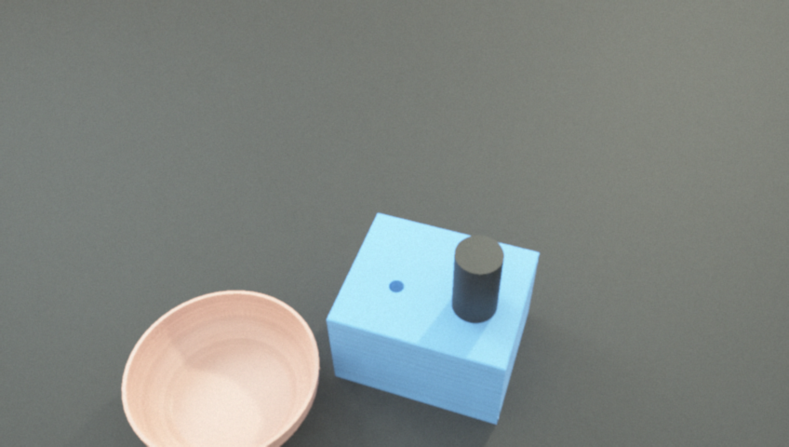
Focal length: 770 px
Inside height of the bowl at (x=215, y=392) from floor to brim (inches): 0.9
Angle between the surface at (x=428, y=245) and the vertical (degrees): 90
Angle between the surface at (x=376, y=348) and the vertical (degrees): 0
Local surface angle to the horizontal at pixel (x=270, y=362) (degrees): 1
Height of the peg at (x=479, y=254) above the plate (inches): 1.3
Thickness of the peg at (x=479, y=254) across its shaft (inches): 0.7
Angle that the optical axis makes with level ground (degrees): 49
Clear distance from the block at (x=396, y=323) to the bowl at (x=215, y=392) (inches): 0.2
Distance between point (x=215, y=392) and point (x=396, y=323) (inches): 3.5
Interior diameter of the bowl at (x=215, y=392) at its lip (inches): 3.0
